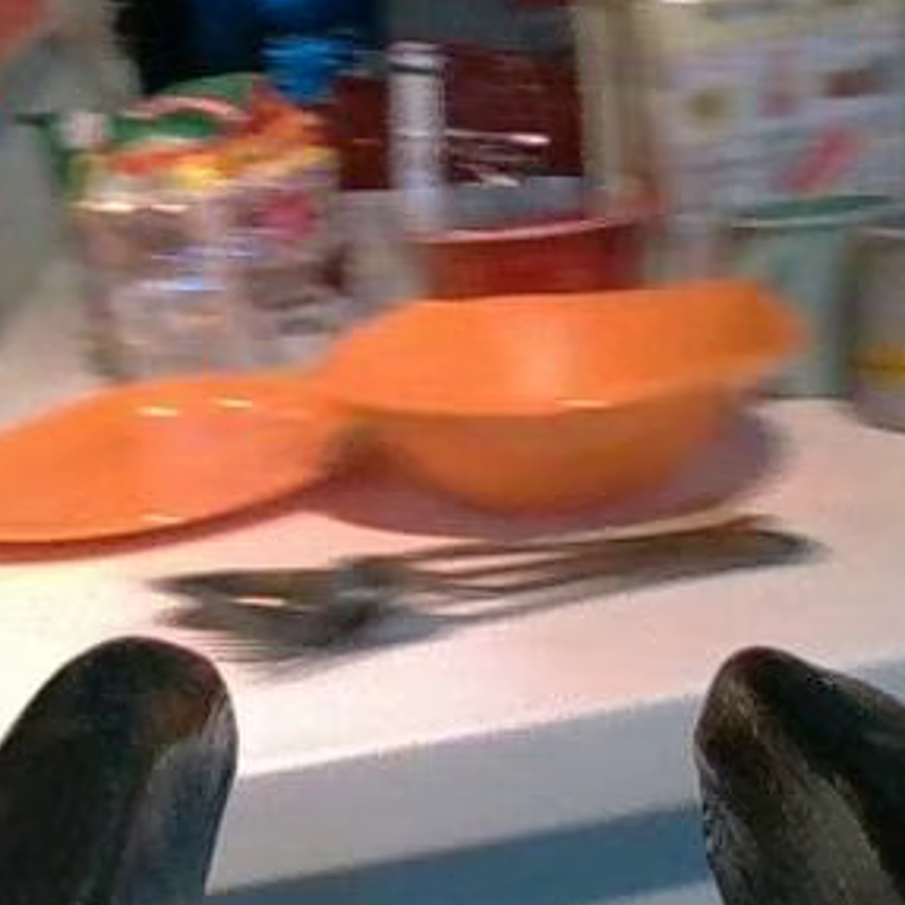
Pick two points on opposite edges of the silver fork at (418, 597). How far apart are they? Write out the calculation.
Physical size ≈ 20.2 cm
Edge pixels: (186, 624), (806, 552)
Size in the image = √((806 - 186)² + (624 - 552)²) = 624 px
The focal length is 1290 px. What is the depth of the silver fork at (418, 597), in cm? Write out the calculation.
Distance = focal length · physical size / size in the image = 1290 · 20.2 / 624 = 41.8 cm
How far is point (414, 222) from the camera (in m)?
0.696
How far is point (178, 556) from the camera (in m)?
0.481
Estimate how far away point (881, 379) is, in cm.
50.9
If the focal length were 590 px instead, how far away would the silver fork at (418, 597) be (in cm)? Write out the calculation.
Distance = focal length · physical size / size in the image = 590 · 20.2 / 624 = 19.1 cm
